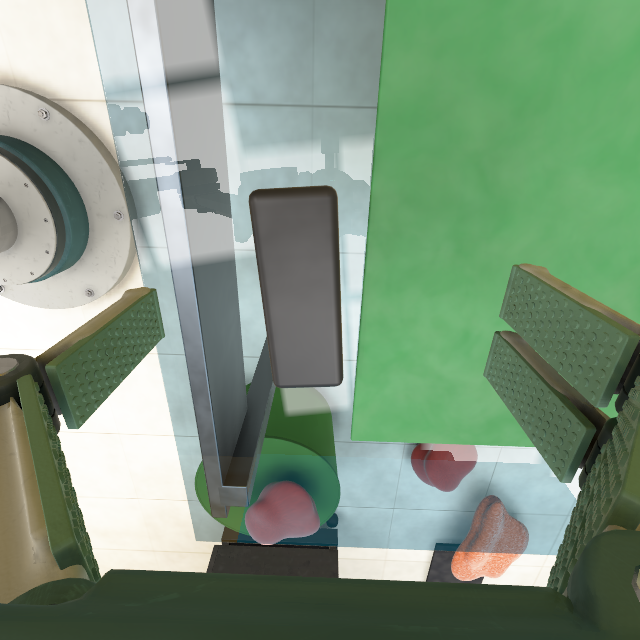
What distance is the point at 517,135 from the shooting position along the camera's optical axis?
221 millimetres

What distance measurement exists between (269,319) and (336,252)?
0.072 metres

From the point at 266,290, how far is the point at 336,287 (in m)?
0.051

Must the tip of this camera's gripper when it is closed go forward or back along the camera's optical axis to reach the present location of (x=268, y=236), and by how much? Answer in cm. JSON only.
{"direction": "forward", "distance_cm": 6.7}

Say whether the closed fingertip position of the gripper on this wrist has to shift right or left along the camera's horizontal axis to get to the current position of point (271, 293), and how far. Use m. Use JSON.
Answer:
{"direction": "left", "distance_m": 0.039}

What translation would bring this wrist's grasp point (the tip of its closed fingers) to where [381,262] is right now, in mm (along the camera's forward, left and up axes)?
(82, -41, 41)

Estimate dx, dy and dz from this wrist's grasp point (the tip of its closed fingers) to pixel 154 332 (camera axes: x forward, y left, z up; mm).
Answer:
(-6, 83, -7)

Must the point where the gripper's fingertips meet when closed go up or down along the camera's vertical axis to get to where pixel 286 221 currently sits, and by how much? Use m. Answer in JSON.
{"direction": "up", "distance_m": 0.065}

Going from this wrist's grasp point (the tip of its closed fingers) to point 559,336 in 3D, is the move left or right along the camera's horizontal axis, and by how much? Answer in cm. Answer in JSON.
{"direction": "right", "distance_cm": 8.2}

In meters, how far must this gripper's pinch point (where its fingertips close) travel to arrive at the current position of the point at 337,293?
0.089

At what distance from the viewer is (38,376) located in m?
0.112

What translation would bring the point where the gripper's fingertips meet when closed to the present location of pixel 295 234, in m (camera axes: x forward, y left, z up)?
(0.066, 0.020, 0.057)

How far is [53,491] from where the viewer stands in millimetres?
71

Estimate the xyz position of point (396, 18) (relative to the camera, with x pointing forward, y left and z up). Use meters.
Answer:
(0.197, -0.042, 0.166)

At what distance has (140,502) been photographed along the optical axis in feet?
4.837

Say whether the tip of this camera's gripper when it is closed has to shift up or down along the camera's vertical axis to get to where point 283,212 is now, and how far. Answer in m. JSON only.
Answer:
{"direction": "up", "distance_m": 0.070}

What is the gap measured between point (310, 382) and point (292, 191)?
5.87 inches

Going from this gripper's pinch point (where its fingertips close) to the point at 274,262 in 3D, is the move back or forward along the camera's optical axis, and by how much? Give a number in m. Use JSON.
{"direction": "forward", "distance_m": 0.075}

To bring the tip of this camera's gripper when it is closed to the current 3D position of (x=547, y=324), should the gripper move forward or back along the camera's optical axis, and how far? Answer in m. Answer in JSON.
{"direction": "back", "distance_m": 0.040}

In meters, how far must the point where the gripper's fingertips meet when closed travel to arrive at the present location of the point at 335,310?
0.091
